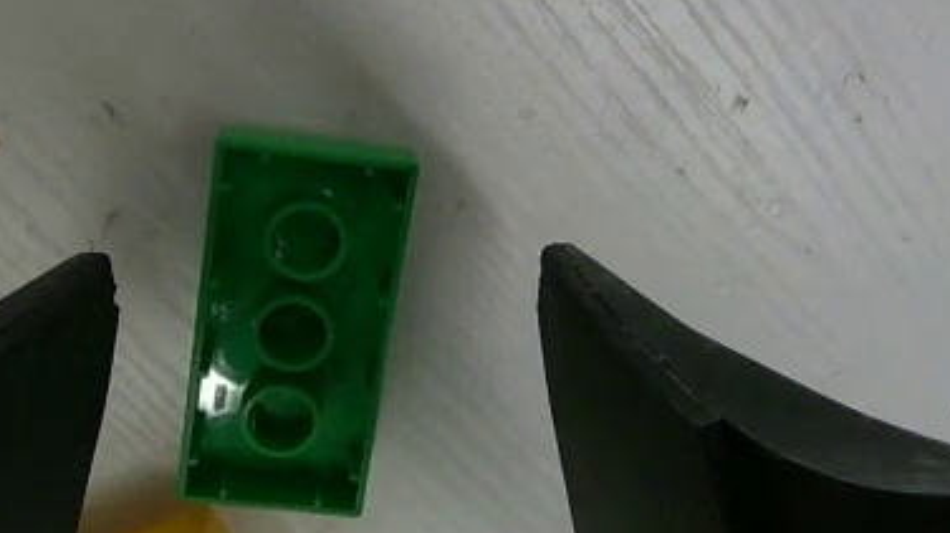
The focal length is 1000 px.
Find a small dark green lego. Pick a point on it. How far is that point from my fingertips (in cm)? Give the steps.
Where the fingertips would meet: at (326, 273), depth ≈ 14.9 cm
Small dark green lego: at (309, 210), depth ≈ 15.6 cm
Forward = object depth − fingertip depth = 15.6 − 14.9 = 0.7 cm
Right of the fingertips ≈ -0.3 cm
Down from the fingertips ≈ -0.9 cm
Distance = √(forward² + right² + down²) = √(0.7² + (-0.3)² + (-0.9)²) = 1.2 cm
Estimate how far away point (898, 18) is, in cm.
16.5
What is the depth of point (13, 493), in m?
0.11
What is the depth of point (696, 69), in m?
0.17
